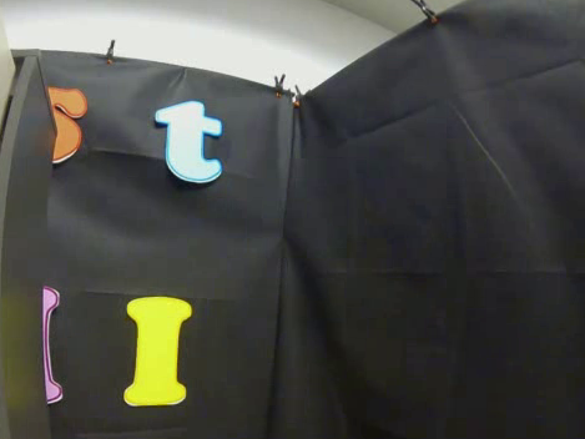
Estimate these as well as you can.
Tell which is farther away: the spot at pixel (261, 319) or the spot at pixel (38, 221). Of the spot at pixel (261, 319) and the spot at pixel (38, 221), the one sitting further away is the spot at pixel (261, 319).
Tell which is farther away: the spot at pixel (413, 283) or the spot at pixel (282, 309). Of the spot at pixel (413, 283) and the spot at pixel (282, 309), the one sitting further away is the spot at pixel (282, 309).
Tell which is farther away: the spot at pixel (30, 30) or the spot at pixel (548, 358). Of the spot at pixel (30, 30) and the spot at pixel (548, 358), the one sitting further away is the spot at pixel (30, 30).
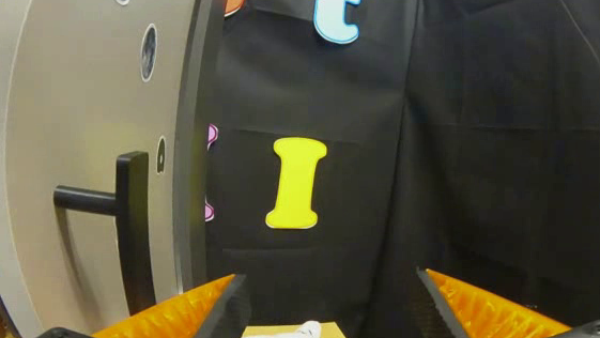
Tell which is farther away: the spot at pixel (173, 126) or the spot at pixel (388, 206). Of the spot at pixel (173, 126) and the spot at pixel (388, 206), the one sitting further away is the spot at pixel (388, 206).
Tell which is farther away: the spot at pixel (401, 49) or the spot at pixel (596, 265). Of the spot at pixel (401, 49) and the spot at pixel (596, 265), the one sitting further away is the spot at pixel (401, 49).
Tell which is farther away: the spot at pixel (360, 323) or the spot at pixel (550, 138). Of the spot at pixel (360, 323) and the spot at pixel (550, 138), the one sitting further away is the spot at pixel (360, 323).
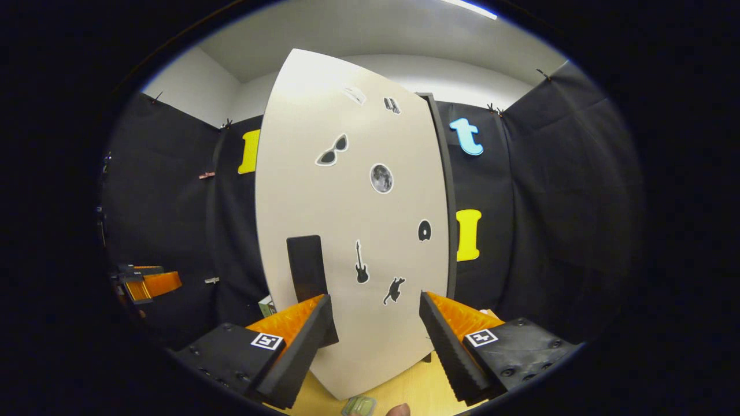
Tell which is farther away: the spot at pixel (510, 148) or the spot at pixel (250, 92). Of the spot at pixel (510, 148) and the spot at pixel (250, 92), the one sitting further away is the spot at pixel (510, 148).
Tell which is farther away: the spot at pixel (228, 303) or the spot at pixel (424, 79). Of the spot at pixel (228, 303) and the spot at pixel (424, 79), the one sitting further away is the spot at pixel (424, 79).
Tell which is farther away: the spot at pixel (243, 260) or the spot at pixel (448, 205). Of the spot at pixel (243, 260) and the spot at pixel (448, 205), the one sitting further away is the spot at pixel (243, 260).
